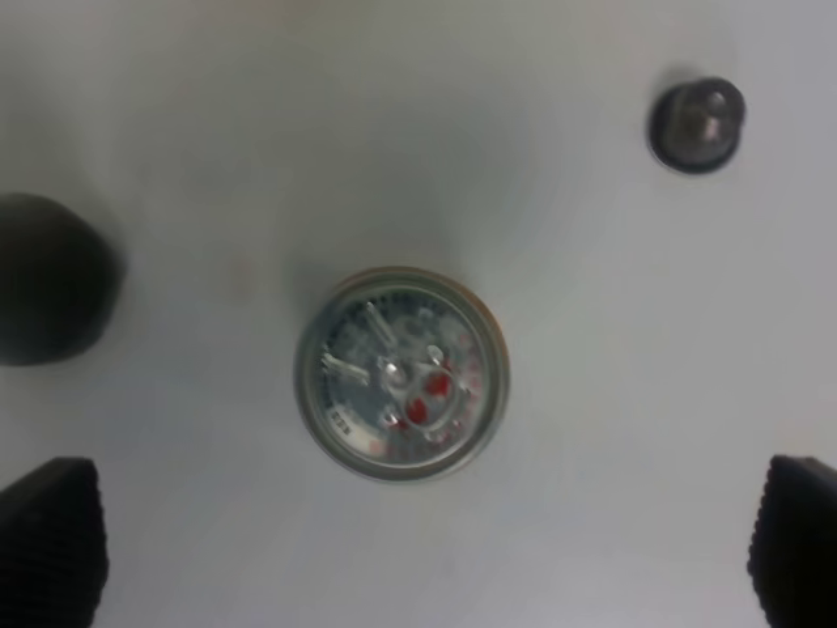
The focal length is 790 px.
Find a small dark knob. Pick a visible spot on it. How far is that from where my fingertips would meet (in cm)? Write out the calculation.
Where the fingertips would meet: at (437, 513), depth ≈ 12.0 cm
Small dark knob: at (696, 124), depth ≈ 30.1 cm
Forward = object depth − fingertip depth = 30.1 − 12.0 = 18.1 cm
Right of the fingertips ≈ 10.0 cm
Down from the fingertips ≈ -10.1 cm
Straight-line distance = √(forward² + right² + down²) = √(18.1² + 10.0² + (-10.1)²) = 23.0 cm
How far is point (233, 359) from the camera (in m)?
0.312
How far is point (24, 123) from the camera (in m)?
0.318
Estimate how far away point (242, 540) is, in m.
0.307
